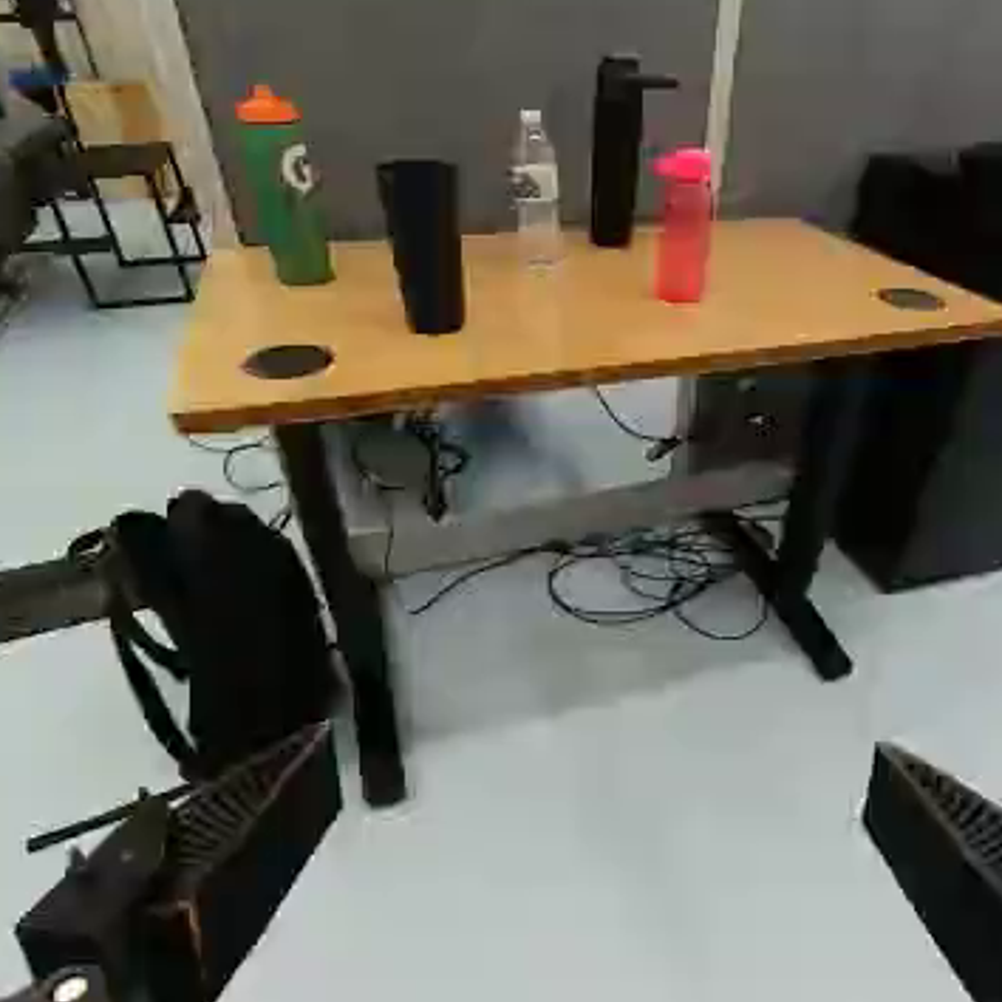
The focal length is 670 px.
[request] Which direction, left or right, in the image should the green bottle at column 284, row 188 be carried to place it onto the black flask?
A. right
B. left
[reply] A
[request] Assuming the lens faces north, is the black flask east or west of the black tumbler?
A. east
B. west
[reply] A
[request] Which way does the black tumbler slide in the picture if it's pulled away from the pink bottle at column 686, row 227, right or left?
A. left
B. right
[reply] A
